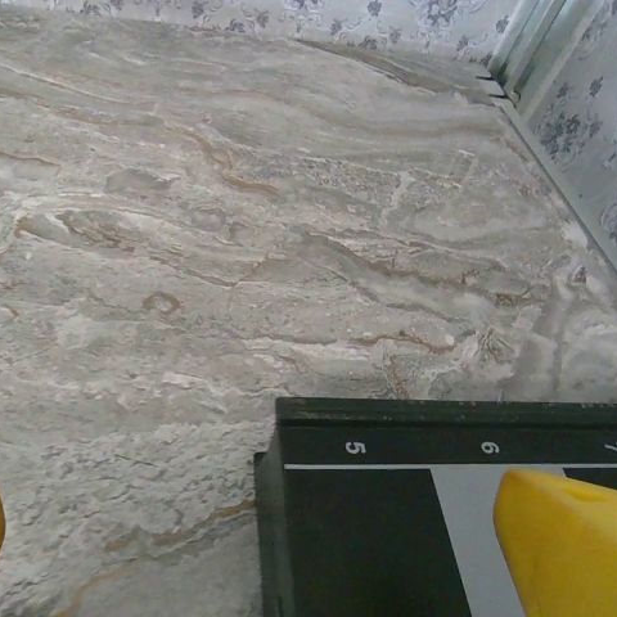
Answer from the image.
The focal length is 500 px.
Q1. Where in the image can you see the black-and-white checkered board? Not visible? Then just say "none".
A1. 384,540

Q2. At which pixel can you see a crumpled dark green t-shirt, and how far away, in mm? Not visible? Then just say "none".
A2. none

